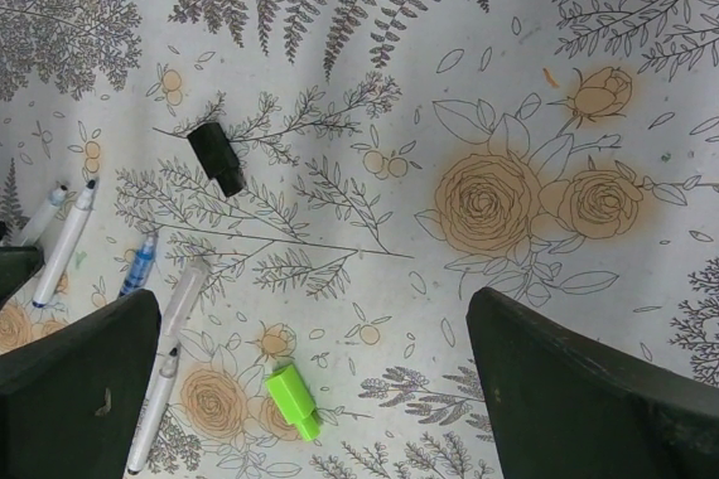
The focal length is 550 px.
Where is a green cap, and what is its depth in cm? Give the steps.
Position in the image: (285, 387)
Edge pixels: (277, 371), (314, 437)
Size in pixels = √((314 - 277)² + (437 - 371)²) = 76 px
Real size ≈ 3.6 cm
Distance from the camera = focal length · real size / size in pixels = 550 · 3.6 / 76 = 26.1 cm
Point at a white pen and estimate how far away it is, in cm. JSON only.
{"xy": [81, 208], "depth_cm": 28.6}
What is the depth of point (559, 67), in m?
0.198
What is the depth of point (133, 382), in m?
0.129
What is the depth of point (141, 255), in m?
0.275
